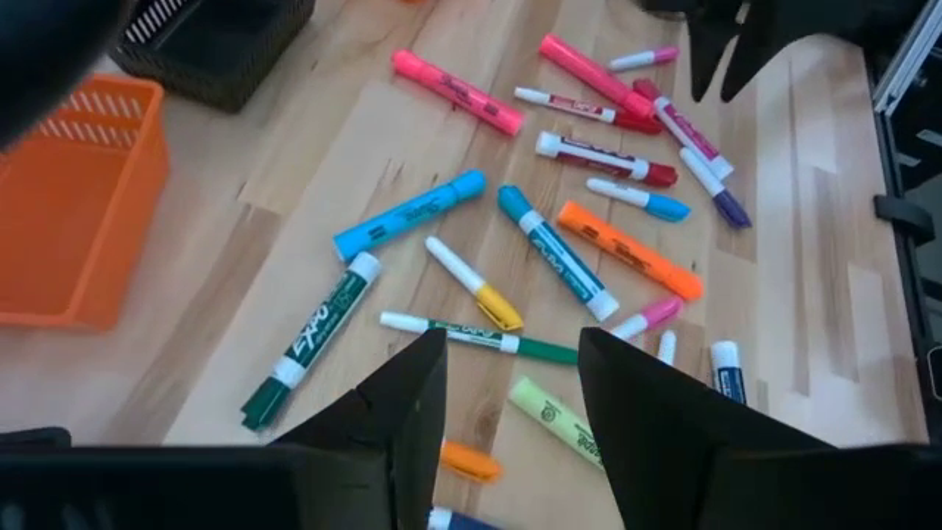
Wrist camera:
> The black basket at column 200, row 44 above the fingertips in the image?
Yes.
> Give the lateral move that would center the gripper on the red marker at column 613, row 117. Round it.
Seen from the wrist camera, the red marker at column 613, row 117 is offset from the fingertips by 11 cm right.
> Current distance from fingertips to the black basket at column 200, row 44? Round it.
The black basket is located 40 cm from the end effector's fingertips.
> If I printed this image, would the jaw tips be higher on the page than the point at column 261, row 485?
Yes.
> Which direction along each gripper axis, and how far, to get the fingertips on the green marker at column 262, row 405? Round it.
Measured from the fingertips in gripper coordinates, the green marker at column 262, row 405 lies 13 cm left, 10 cm down and 12 cm forward.
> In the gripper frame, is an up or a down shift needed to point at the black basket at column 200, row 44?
To aim directly at the black basket at column 200, row 44, the end effector must shift, in its own frame, up.
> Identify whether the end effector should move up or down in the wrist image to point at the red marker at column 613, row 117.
To point straight at the red marker at column 613, row 117, the robot's hand shifts in its camera picture up.
